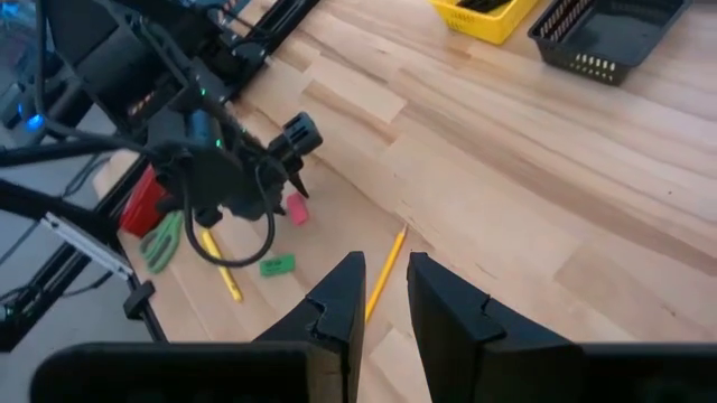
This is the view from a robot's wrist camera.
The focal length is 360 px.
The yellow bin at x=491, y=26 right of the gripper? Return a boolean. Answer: true
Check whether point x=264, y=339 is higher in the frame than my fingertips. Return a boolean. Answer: false
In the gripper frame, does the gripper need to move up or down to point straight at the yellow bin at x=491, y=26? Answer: up
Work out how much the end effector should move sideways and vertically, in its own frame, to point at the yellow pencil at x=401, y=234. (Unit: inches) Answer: right 1.7 inches and down 4.9 inches
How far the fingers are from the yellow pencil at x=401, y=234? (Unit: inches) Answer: roughly 12.4 inches
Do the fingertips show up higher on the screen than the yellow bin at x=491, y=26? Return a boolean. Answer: false
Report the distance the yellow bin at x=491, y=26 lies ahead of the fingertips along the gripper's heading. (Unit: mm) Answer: roughly 391 millimeters
